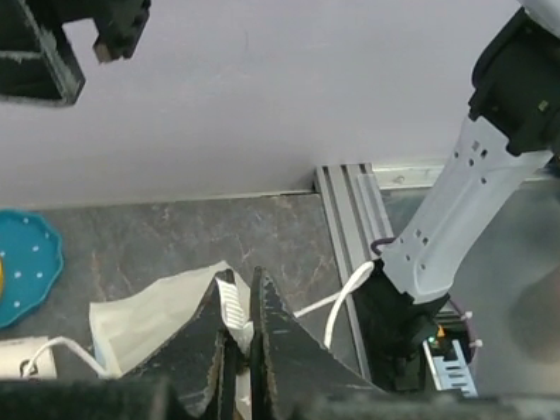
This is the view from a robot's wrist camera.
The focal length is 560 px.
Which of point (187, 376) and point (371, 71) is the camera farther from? point (371, 71)
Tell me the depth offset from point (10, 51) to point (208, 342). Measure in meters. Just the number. -0.139
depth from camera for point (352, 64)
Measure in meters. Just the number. 0.747
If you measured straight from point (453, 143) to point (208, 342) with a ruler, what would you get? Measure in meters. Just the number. 0.856
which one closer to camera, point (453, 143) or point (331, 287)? point (331, 287)
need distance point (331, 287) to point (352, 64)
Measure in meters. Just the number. 0.300
